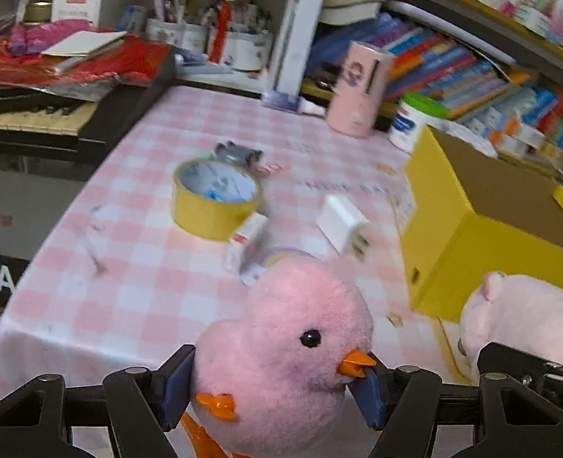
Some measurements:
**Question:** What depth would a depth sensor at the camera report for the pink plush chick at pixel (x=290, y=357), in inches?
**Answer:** Close to 4.3 inches.

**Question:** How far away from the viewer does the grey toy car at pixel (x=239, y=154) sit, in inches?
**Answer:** 16.9 inches.

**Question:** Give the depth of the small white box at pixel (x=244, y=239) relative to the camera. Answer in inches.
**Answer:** 13.4 inches from the camera.

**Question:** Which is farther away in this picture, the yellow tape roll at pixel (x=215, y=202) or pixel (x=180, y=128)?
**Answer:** Pixel (x=180, y=128) is more distant.

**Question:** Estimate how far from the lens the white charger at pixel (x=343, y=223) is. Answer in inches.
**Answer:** Close to 15.3 inches.

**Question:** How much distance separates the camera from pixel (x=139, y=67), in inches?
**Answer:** Estimated at 22.6 inches.

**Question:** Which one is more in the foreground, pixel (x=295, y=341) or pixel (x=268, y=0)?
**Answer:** That would be pixel (x=295, y=341).

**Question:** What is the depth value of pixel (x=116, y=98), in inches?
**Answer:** Close to 20.9 inches.

